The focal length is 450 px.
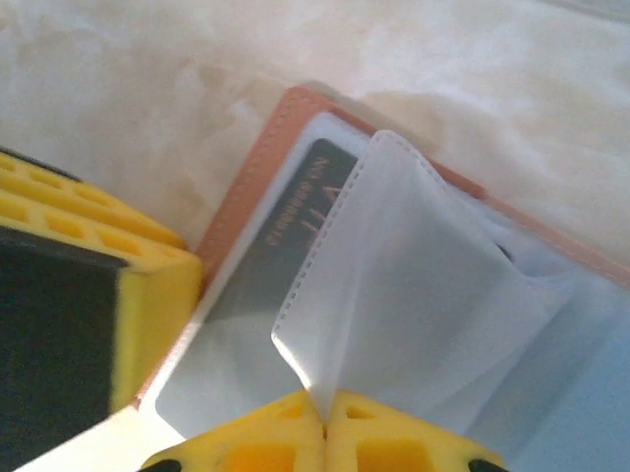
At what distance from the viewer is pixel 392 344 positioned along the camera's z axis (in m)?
0.105

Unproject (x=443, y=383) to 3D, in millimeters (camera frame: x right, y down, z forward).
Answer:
(30, 34, 103)

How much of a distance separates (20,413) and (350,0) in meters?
0.124

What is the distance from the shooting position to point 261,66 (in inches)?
5.15

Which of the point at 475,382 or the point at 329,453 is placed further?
the point at 475,382

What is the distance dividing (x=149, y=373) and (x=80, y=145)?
0.088 m

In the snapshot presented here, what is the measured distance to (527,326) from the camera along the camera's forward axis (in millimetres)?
100

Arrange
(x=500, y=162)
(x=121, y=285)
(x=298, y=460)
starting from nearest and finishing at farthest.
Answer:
(x=298, y=460) < (x=121, y=285) < (x=500, y=162)

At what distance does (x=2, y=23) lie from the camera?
0.539 feet

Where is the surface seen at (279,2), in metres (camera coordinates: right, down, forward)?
(-0.010, -0.067, 0.130)

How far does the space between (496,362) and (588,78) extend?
7.0 cm

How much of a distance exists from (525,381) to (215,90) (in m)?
0.114

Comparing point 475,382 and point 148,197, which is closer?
point 475,382

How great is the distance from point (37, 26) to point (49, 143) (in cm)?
4.3

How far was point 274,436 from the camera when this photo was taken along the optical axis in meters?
0.070

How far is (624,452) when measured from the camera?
94 millimetres

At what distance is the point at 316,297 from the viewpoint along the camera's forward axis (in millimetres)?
112

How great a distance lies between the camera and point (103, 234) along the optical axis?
9.9 cm

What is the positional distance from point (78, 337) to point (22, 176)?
0.153ft

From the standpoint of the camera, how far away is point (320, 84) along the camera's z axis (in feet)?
0.410

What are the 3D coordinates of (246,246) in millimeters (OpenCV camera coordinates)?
(-18, 3, 122)

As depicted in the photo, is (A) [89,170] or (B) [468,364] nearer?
(B) [468,364]

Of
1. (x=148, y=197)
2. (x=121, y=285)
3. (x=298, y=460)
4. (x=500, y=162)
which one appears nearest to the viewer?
(x=298, y=460)
